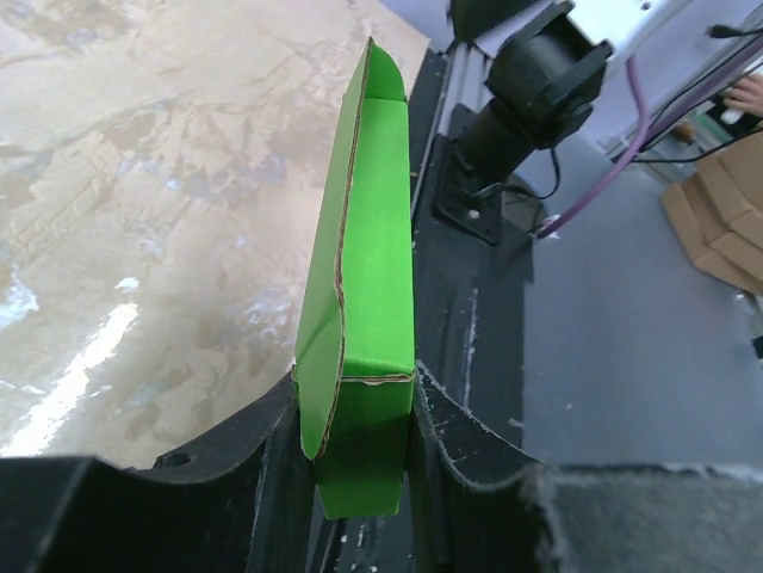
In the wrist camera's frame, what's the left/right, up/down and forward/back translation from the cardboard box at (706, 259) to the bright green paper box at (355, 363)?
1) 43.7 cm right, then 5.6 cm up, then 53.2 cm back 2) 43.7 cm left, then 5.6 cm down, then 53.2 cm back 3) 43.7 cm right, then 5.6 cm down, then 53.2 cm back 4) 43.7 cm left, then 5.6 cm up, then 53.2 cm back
2
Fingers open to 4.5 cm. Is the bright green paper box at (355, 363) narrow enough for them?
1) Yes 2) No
1
